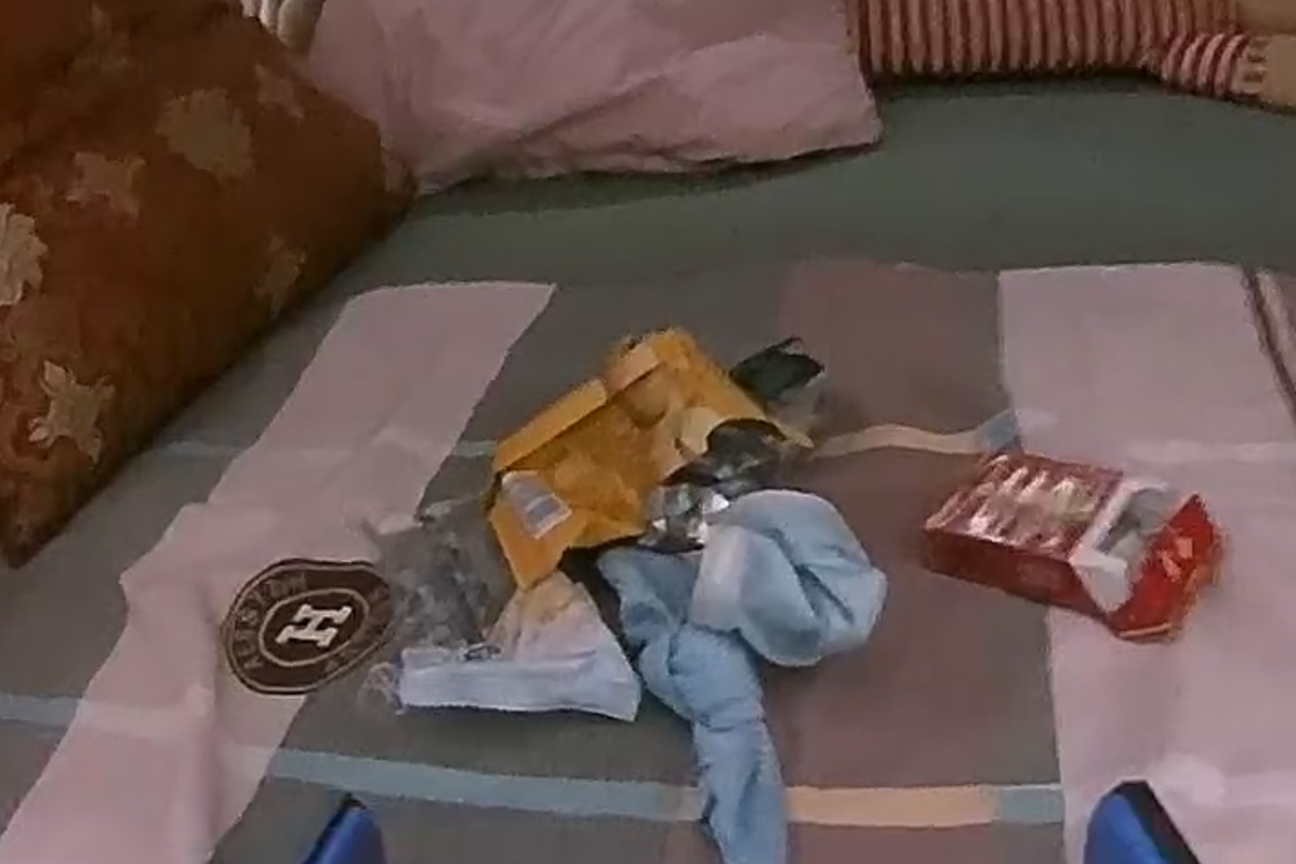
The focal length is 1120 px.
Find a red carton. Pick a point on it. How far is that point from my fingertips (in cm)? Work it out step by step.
Where the fingertips would meet: at (754, 826), depth ≈ 12.9 cm
Red carton: at (1127, 552), depth ≈ 38.3 cm
Forward = object depth − fingertip depth = 38.3 − 12.9 = 25.4 cm
Right of the fingertips ≈ 13.5 cm
Down from the fingertips ≈ -2.4 cm
Total distance = √(forward² + right² + down²) = √(25.4² + 13.5² + (-2.4)²) = 28.9 cm
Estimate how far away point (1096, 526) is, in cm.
39.8
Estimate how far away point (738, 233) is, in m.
0.733
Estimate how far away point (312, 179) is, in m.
0.700
